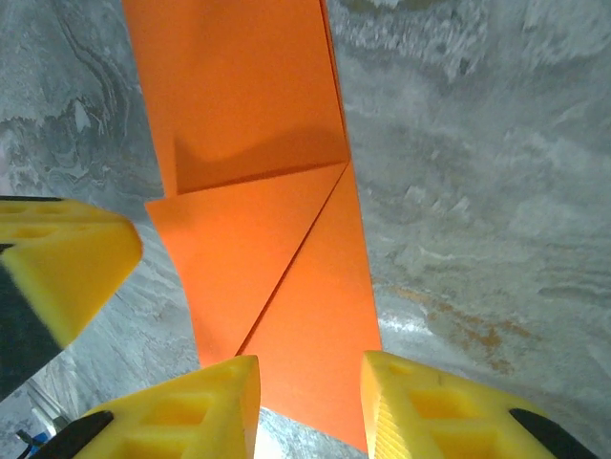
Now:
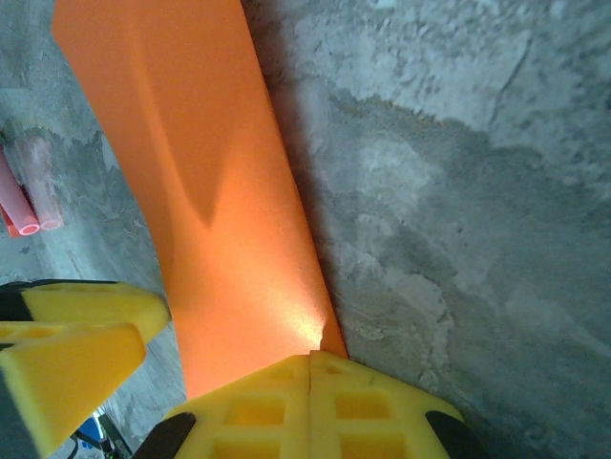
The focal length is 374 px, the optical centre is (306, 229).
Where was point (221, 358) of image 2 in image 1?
[172, 248]
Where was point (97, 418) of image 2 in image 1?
[52, 422]
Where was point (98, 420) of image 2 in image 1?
[53, 424]
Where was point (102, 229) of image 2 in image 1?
[71, 191]
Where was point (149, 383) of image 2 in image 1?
[111, 332]
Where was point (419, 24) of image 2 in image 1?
out of view
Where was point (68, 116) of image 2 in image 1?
[42, 96]
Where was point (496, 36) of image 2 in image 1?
out of view
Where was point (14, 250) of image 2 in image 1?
out of view
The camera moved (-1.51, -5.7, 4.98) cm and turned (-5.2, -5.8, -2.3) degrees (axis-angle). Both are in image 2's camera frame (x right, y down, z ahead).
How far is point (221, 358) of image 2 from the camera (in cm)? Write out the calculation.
Same point in image 1: (172, 248)
Lens distortion: small
With the camera's turn undone = (172, 248) rotated by (5.2, 5.8, 2.3) degrees = (213, 209)
Parallax in y = 209 − 358 = -149 px
Pixels from centre = 209 − 229 = -20 px
Depth = (focal length × move down − pixels from centre × move ahead) / parallax = (374 × (-5.7) − (-20) × 4.98) / (-149) = (-2131.8 − (-99.6)) / (-149) = -2032.2 / (-149) = 13.6 cm
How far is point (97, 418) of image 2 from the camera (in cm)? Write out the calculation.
Same point in image 1: (52, 422)
Lens distortion: small
With the camera's turn undone = (52, 422) rotated by (5.2, 5.8, 2.3) degrees = (106, 363)
Parallax in y = 363 − 418 = -55 px
Pixels from centre = 363 − 229 = 134 px
Depth = (focal length × move down − pixels from centre × move ahead) / parallax = (374 × (-5.7) − 134 × 4.98) / (-55) = (-2131.8 − 667.32) / (-55) = -2799.12 / (-55) = 50.9 cm
